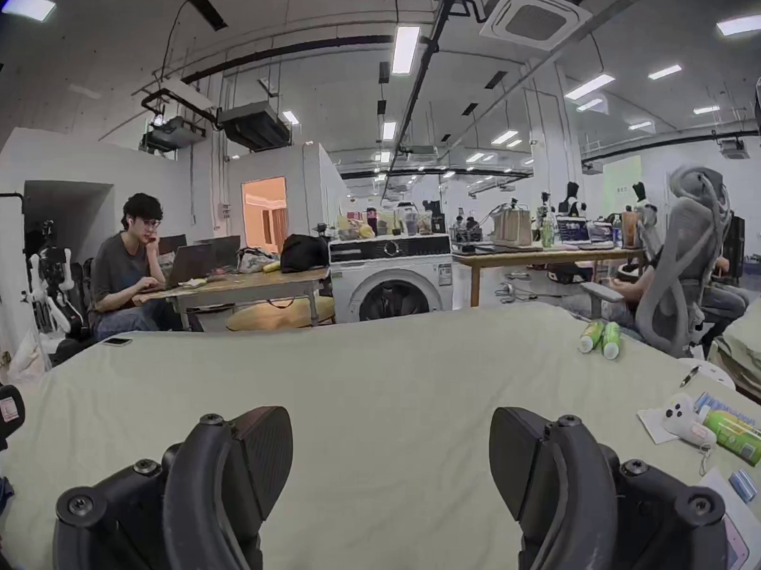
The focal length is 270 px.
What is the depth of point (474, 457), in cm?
31.5
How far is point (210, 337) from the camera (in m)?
0.85
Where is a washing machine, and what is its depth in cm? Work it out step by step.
Position in the image: (382, 275)
Opposite edges: (332, 282), (451, 270)
Size in the image = √((451 - 332)² + (282 - 270)²) = 120 px
Physical size ≈ 58.0 cm
Distance from the camera = focal length × physical size / size in the image = 270 × 58.0 / 120 = 130.5 cm
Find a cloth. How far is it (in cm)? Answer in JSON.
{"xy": [391, 505], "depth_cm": 25.3}
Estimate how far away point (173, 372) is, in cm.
57.1
